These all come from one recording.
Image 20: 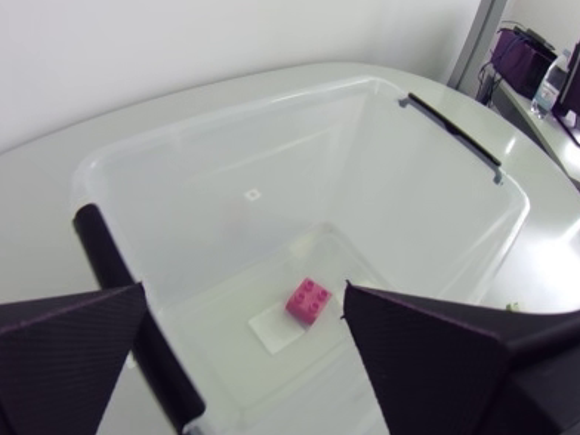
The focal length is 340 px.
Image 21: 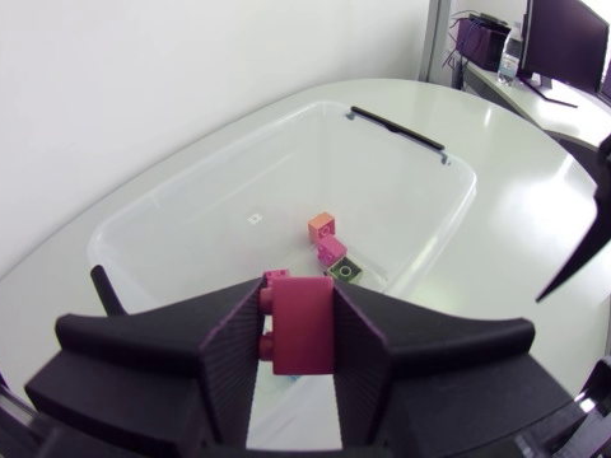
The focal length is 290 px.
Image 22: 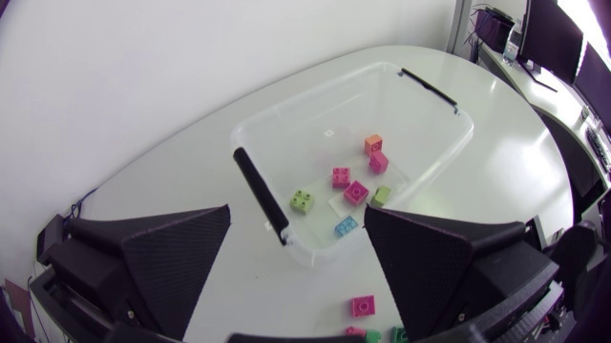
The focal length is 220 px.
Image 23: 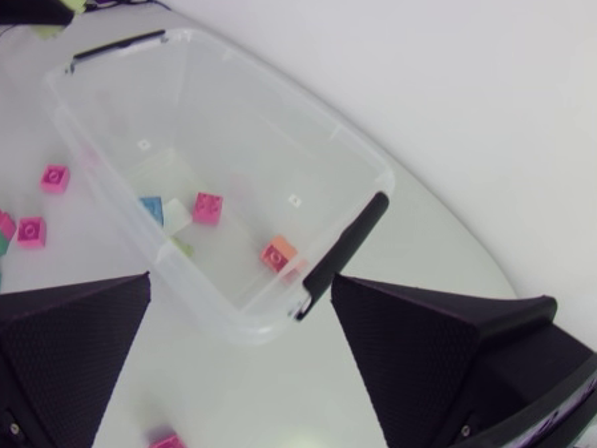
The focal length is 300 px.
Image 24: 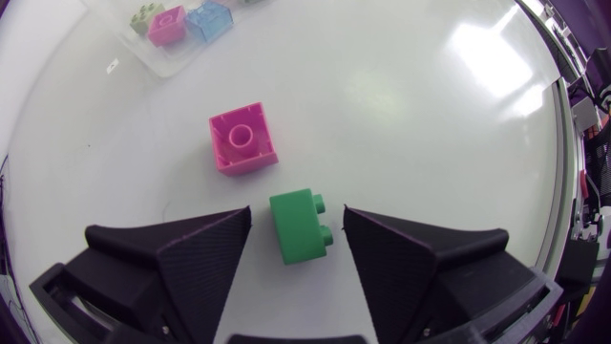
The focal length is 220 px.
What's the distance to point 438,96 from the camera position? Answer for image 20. About 75.3 cm.
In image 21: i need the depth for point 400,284 About 15.6 cm.
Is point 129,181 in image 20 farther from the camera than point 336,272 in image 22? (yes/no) No.
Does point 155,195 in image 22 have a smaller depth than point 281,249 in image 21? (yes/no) No.
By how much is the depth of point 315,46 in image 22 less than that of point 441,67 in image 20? 62.0 cm.
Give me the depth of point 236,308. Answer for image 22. About 27.2 cm.
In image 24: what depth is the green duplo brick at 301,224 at About 9.2 cm.
